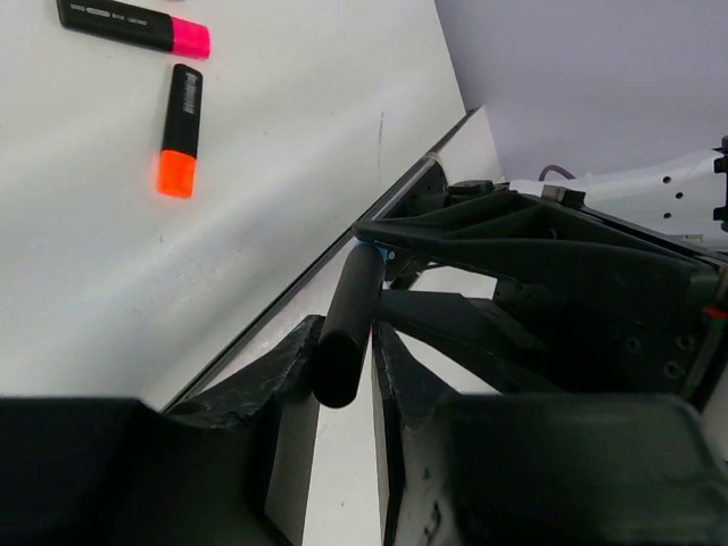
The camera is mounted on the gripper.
Input: Say the depth of the spot at pixel (428,314). Give it in meters.
Output: 0.189
Input: From the camera, how far is the spot at pixel (448,41) in meters?
Output: 0.716
Input: Looking at this photo, what's the depth of the spot at pixel (607,461) in meters?
Output: 0.031
Input: depth of the spot at pixel (662,284)
Give it in meters.
Output: 0.126
Input: Can you tell me which is farther away, the spot at pixel (512,85) or the spot at pixel (261,300)?
Output: spot at pixel (512,85)
Input: The spot at pixel (485,147) — depth in meters?
Output: 0.765
